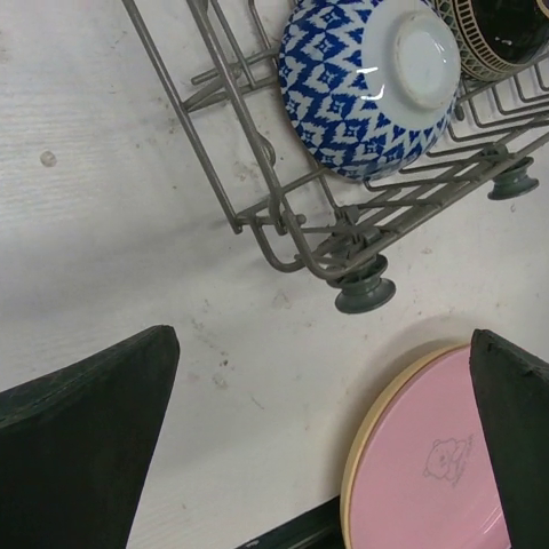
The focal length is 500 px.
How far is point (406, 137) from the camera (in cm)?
27.5
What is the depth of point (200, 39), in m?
0.260
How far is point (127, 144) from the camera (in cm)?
24.6
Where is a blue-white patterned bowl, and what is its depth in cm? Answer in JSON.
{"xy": [371, 56], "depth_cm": 25.2}
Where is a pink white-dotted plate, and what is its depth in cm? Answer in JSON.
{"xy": [421, 502], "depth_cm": 37.4}
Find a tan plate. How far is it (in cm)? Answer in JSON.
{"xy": [400, 380], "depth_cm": 32.7}
